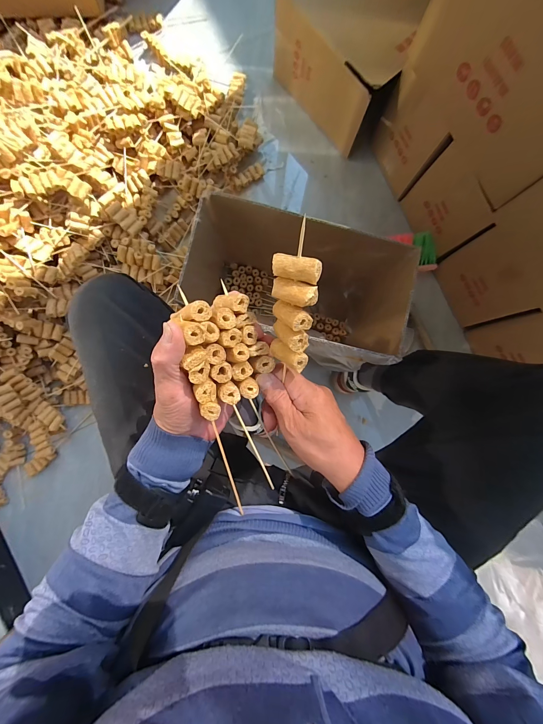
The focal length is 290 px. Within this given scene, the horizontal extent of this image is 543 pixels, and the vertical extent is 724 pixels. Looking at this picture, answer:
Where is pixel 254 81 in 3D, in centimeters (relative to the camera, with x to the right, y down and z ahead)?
(-5.0, -82.5, 84.5)

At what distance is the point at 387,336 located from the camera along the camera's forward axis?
1.764 ft

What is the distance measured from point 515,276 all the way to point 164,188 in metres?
0.874

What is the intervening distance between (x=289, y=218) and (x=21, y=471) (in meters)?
0.881

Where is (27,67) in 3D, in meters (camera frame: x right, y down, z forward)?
(-0.578, -0.696, 0.679)

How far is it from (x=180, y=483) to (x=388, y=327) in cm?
43.4

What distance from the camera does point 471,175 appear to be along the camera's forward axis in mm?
619

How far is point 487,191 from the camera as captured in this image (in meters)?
0.596

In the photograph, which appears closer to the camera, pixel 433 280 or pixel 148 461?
pixel 148 461

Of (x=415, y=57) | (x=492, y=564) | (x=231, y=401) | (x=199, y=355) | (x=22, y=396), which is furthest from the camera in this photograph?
(x=492, y=564)

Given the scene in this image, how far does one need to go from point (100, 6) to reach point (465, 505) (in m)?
1.350

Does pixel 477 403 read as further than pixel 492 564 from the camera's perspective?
No

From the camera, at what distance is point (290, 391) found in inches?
11.23

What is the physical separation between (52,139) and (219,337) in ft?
2.310

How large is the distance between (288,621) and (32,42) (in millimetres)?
1258

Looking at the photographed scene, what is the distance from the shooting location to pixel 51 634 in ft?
0.773

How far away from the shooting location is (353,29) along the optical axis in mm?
635

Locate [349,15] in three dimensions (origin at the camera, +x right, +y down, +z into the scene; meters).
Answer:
(0.174, -0.770, 0.638)

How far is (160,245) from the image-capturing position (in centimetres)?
76.0

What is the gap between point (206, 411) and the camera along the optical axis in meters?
0.247

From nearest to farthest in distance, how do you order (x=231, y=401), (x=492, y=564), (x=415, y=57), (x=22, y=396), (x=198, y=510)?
(x=231, y=401) → (x=198, y=510) → (x=415, y=57) → (x=22, y=396) → (x=492, y=564)

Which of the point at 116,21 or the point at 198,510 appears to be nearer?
the point at 198,510

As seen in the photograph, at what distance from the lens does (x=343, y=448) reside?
10.45 inches
